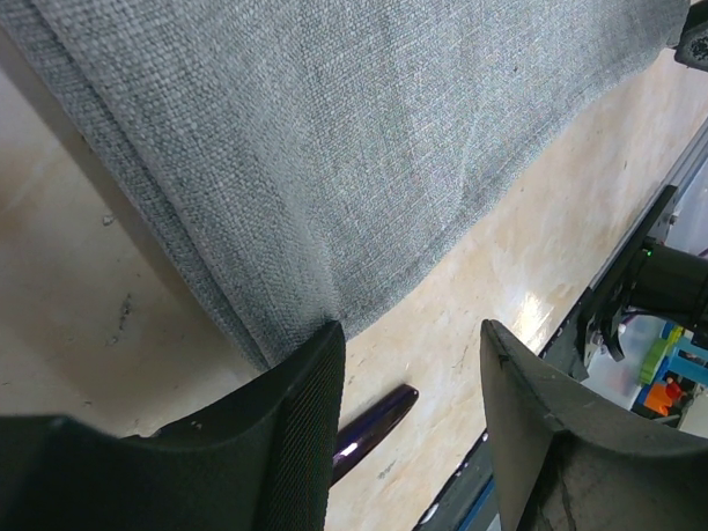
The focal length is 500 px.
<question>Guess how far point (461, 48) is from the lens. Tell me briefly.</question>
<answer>That's 14.9 cm.</answer>
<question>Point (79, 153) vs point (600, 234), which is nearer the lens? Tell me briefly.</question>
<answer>Point (79, 153) is nearer the lens.</answer>
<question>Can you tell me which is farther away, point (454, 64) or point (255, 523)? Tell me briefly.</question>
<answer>It's point (454, 64).</answer>
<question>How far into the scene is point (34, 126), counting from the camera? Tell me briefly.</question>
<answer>Maybe 8.7 cm.</answer>
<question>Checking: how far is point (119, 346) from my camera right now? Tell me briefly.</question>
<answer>It's 11.1 cm away.</answer>
